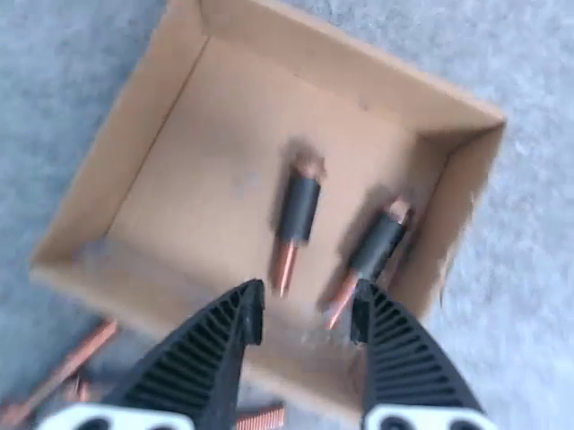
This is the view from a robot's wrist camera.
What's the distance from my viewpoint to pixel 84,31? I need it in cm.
Maybe 22.4 centimeters.
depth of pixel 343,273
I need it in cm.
I'd say 21.8 centimeters.
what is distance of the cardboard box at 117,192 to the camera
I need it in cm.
Close to 20.5 centimeters.
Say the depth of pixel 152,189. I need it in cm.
It's roughly 21.7 centimeters from the lens.
